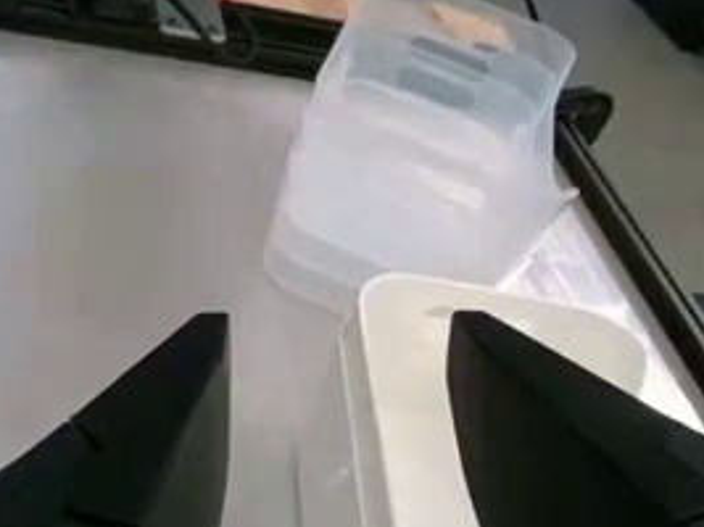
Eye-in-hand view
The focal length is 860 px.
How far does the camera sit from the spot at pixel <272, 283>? It's roughly 49cm from the lens.
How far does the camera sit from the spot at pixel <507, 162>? It's roughly 47cm from the lens.
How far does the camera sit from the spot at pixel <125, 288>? It's roughly 44cm from the lens.
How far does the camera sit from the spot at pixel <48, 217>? It's roughly 46cm from the lens.
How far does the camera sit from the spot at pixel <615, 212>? It's roughly 64cm from the lens.
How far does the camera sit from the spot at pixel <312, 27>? It's roughly 69cm from the lens.
